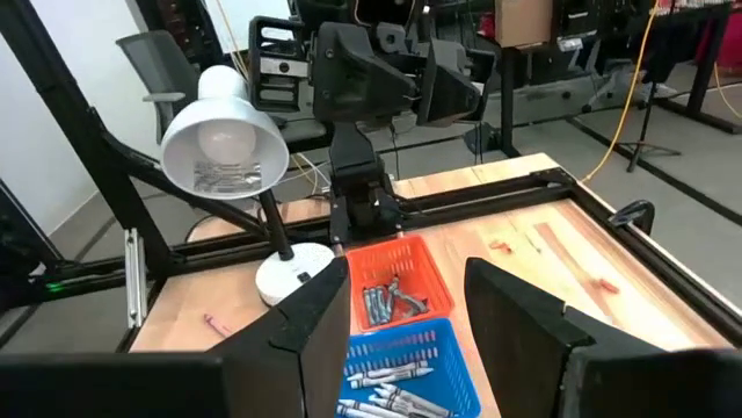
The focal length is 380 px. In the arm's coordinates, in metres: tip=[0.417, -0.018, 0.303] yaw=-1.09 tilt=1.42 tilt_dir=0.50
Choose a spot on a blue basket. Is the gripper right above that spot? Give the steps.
Blue basket: at (400, 370)
Spot straight below the gripper: below the image
Gap right in the image ~ -0.033 m
Gap up in the image ~ 0.193 m
Image right, in the arm's axes = (cos(yaw), sin(yaw)) = (cos(-1.09), sin(-1.09)) = (0.462, -0.887)
Image up, in the arm's axes = (-sin(yaw), cos(yaw)) = (0.887, 0.462)
Move = gap right * image right + gap up * image up = -0.033 * (0.462, -0.887) + 0.193 * (0.887, 0.462) = (0.156, 0.118) m
Goal = tip + move = (0.417, -0.018) + (0.156, 0.118) = (0.573, 0.100) m
Distance to move = sqrt(0.156**2 + 0.118**2) = 0.196 m
Lined up (within 0.02 m)? 0.196 >= 0.02, so no
